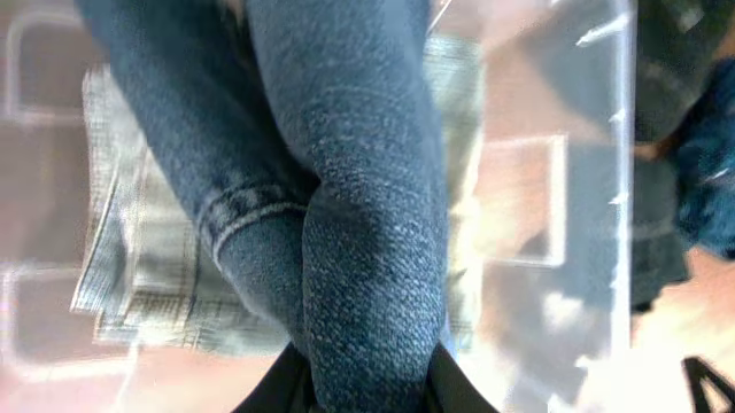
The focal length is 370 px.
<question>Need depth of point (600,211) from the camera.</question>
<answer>Point (600,211) sits about 0.387 m away.</answer>
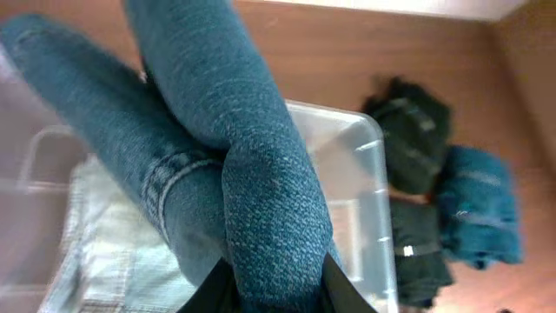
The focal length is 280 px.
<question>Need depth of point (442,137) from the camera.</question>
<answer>Point (442,137) sits about 0.508 m away.</answer>
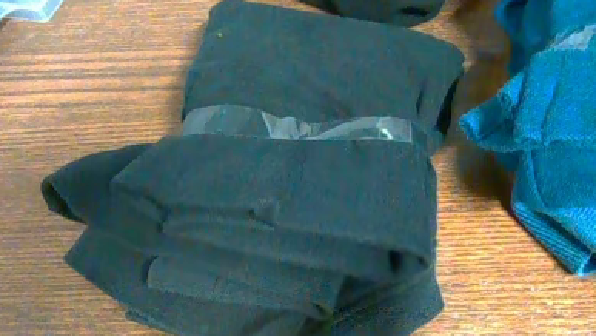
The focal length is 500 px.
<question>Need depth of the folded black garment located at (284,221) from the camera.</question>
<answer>The folded black garment located at (284,221) sits about 0.159 m away.</answer>
